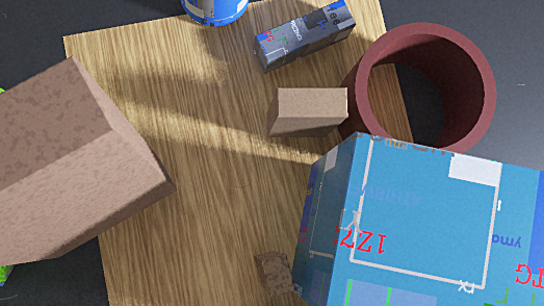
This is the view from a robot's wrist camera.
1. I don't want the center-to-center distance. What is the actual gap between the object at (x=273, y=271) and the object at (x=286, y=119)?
3.3 inches
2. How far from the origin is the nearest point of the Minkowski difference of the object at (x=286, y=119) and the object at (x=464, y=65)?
0.3 inches
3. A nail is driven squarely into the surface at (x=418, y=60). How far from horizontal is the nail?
0 deg
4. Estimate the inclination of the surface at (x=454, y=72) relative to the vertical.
0 deg
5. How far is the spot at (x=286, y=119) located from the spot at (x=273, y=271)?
3.7 inches
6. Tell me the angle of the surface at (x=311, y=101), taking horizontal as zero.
0 deg
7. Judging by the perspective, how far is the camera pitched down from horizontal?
77 deg
